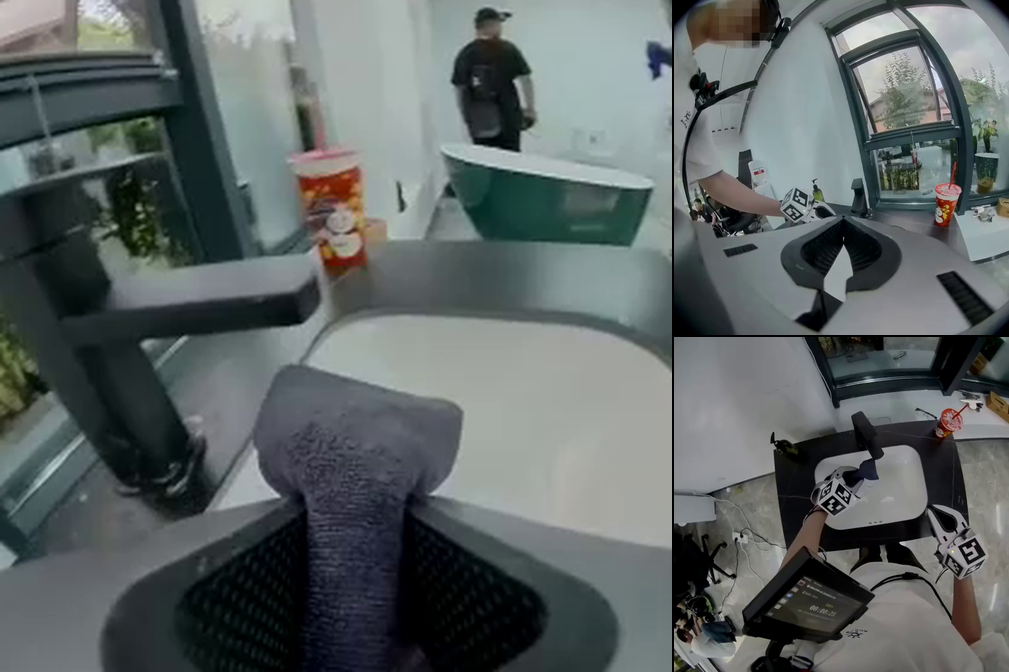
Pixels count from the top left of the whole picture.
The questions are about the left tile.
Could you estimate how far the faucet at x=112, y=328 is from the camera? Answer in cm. About 13.7 cm.
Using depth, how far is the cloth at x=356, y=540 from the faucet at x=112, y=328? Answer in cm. They're about 12.2 cm apart.
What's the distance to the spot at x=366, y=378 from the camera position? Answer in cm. It's roughly 28.1 cm from the lens.
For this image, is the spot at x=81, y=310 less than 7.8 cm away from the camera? no
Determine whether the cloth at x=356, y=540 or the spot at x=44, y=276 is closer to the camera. Going with the cloth at x=356, y=540.
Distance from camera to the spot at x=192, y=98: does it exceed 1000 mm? no
